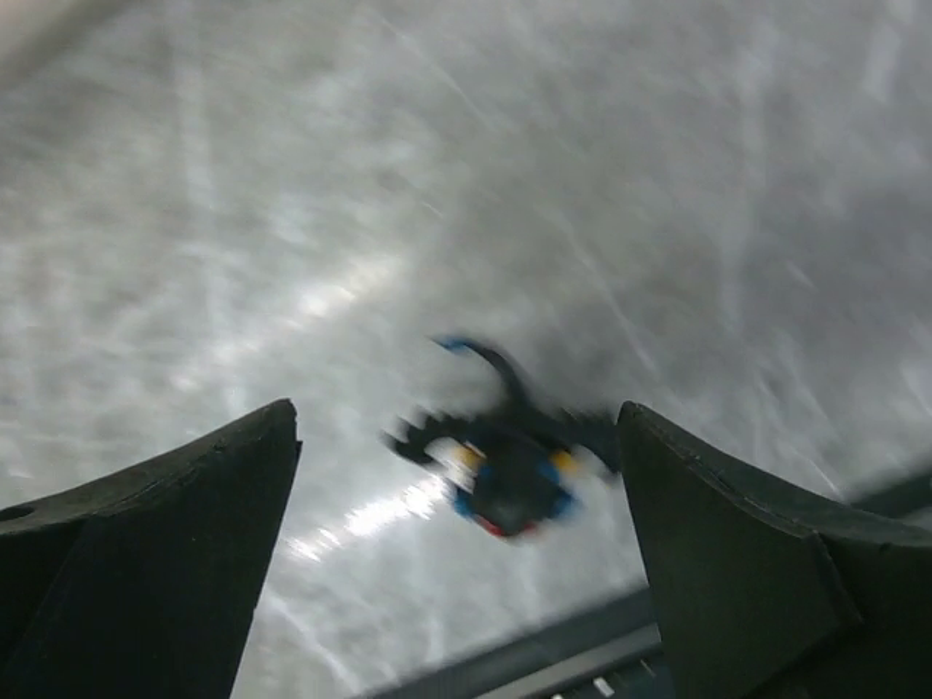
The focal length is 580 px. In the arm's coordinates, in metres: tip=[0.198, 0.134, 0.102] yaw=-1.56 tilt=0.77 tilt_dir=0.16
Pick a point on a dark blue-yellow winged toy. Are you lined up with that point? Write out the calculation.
Dark blue-yellow winged toy: pixel (506, 462)
Going straight down, the gripper lands at: (498, 363)
Offset right in the picture ≈ 0.009 m
Offset up in the picture ≈ -0.027 m
Picture right, in the arm's axes = (cos(yaw), sin(yaw)) = (cos(-1.56), sin(-1.56)) = (0.011, -1.000)
Picture up, in the arm's axes = (-sin(yaw), cos(yaw)) = (1.000, 0.011)
Move = offset right × picture right + offset up × picture up = 0.009 × (0.011, -1.000) + (-0.027) × (1.000, 0.011) = (-0.027, -0.009) m
Goal = tip + move = (0.198, 0.134) + (-0.027, -0.009) = (0.171, 0.125) m
Length of the move = √((-0.027)² + (-0.009)²) = 0.028 m
Lined up (within 0.02 m)? 0.028 ≥ 0.02, so no
